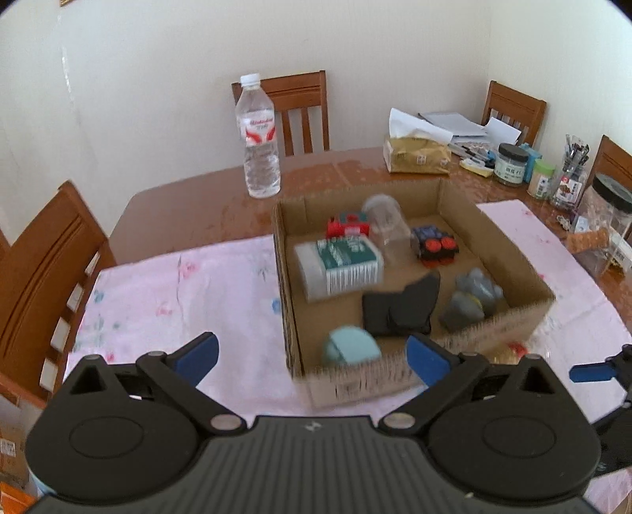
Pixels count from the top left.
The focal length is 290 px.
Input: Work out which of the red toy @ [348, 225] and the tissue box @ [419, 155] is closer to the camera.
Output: The red toy.
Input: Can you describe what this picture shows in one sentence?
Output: A black gripper with blue pads is in front of a wooden dining table, where an open cardboard box holds small toys and other items near a plastic water bottle.
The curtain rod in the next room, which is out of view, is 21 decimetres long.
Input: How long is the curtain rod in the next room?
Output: The curtain rod is 21 decimetres long.
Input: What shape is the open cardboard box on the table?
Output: Rectangular
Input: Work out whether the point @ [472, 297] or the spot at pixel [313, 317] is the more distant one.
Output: The spot at pixel [313, 317].
